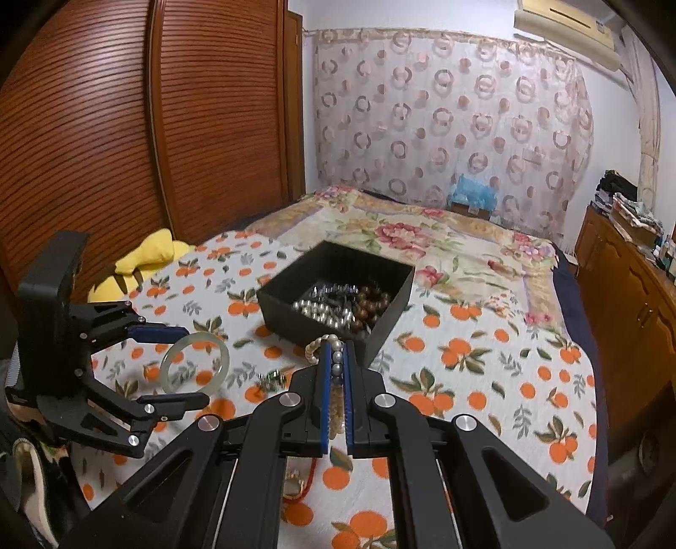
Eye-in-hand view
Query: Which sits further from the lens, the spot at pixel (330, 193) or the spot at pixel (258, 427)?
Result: The spot at pixel (330, 193) is farther.
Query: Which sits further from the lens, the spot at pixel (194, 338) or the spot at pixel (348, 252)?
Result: The spot at pixel (348, 252) is farther.
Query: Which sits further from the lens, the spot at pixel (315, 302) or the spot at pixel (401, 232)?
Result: The spot at pixel (401, 232) is farther.
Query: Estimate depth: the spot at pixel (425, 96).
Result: About 148.9 cm from the camera.
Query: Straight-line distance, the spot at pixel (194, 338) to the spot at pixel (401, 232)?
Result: Best guess: 105.2 cm.
